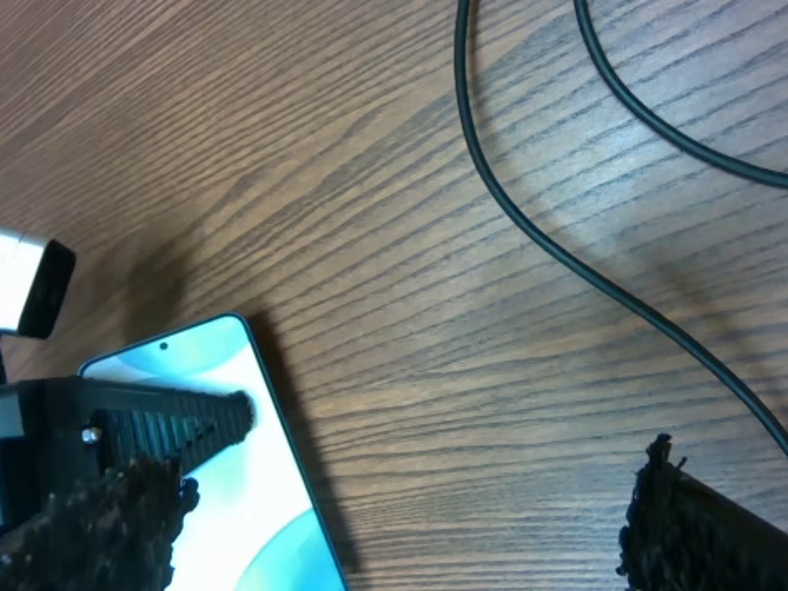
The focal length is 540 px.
**Question:** After going 7 centimeters forward, am I still short of the phone?
**Answer:** yes

**Question:** Please report the up or down distance, in the wrist camera image, between the gripper's pointing line and the phone. In centimeters, please.
**Answer:** In the gripper's frame, the phone's up/down displacement from the approach line is 14.4 centimeters down.

**Question:** For the next grasp on the phone, shift left or shift right?
**Answer:** To line up with the phone, the gripper must shift left.

